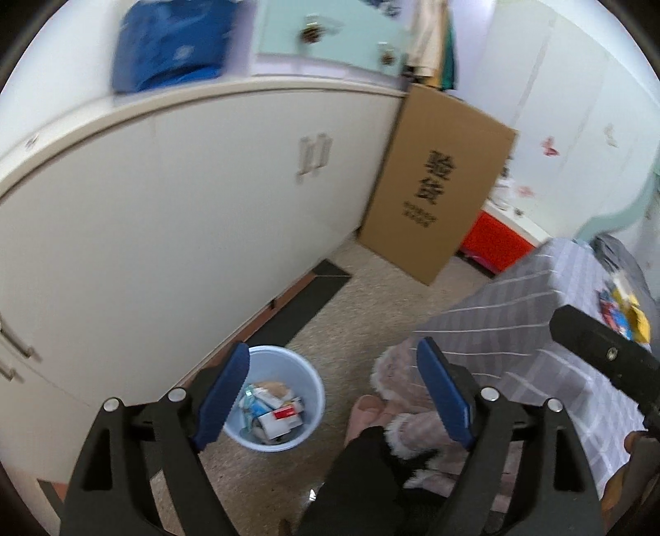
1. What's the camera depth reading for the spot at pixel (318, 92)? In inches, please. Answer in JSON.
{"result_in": 17.8}
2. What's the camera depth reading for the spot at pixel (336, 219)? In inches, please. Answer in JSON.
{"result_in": 37.7}
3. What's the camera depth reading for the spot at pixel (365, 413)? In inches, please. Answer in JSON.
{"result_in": 25.3}
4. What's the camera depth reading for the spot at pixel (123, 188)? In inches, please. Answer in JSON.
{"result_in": 9.6}
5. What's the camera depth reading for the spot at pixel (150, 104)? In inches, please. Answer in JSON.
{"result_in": 8.1}
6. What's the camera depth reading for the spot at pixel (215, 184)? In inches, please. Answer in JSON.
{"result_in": 15.5}
